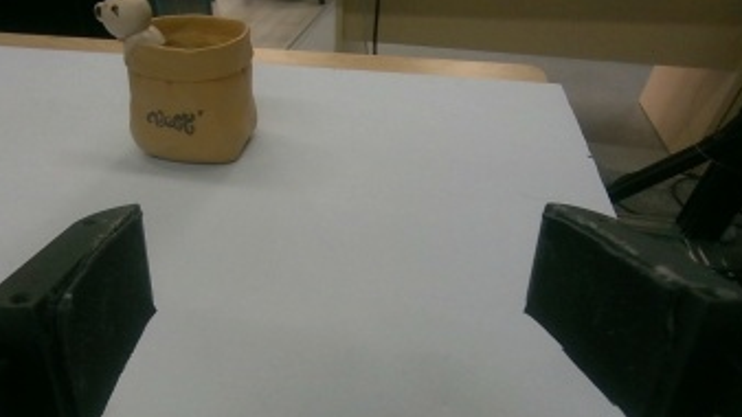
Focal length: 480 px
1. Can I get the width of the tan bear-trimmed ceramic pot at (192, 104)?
7.4 cm
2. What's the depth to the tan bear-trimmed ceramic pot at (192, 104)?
28.8 cm
